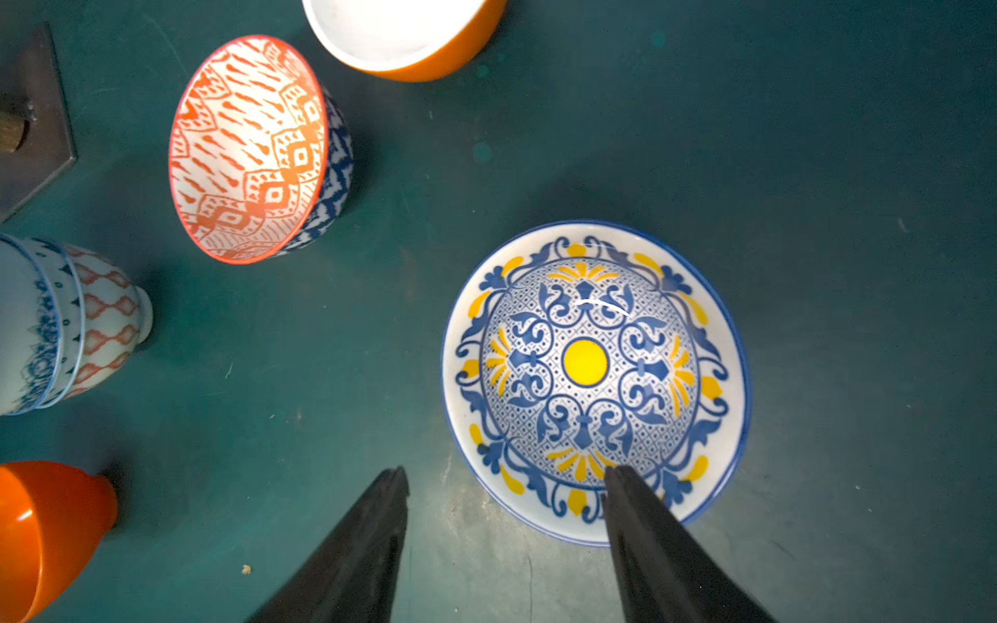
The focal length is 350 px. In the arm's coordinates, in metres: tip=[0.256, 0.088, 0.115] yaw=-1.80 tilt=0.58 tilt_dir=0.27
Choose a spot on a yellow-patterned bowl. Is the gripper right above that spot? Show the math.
Yellow-patterned bowl: pixel (584, 360)
Going straight down, the gripper lands at: (560, 409)
Gap right in the image ≈ 0.013 m
Gap up in the image ≈ 0.025 m
Image right, in the arm's axes = (cos(yaw), sin(yaw)) = (cos(-1.80), sin(-1.80)) = (-0.227, -0.974)
Image up, in the arm's axes = (-sin(yaw), cos(yaw)) = (0.974, -0.227)
Move = gap right × image right + gap up × image up = 0.013 × (-0.227, -0.974) + 0.025 × (0.974, -0.227) = (0.021, -0.018) m
Goal = tip + move = (0.256, 0.088) + (0.021, -0.018) = (0.277, 0.070) m
Distance to move = √(0.021² + (-0.018)²) = 0.028 m
Lined up (within 0.02 m)? 0.028 ≥ 0.02, so no
